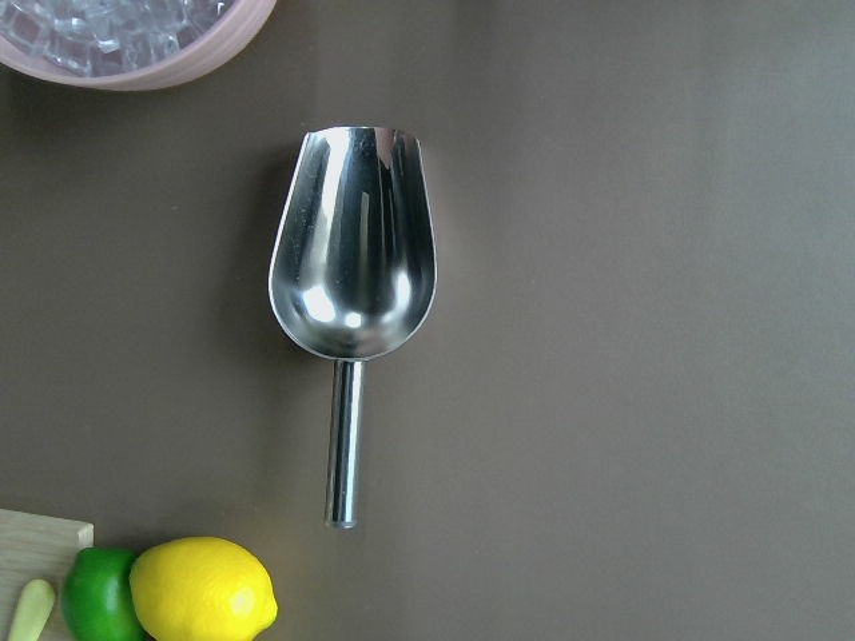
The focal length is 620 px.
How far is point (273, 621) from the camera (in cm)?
38.7
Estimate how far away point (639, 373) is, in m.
0.389
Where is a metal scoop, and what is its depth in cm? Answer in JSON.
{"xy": [352, 283], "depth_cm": 37.9}
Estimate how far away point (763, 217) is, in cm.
37.9
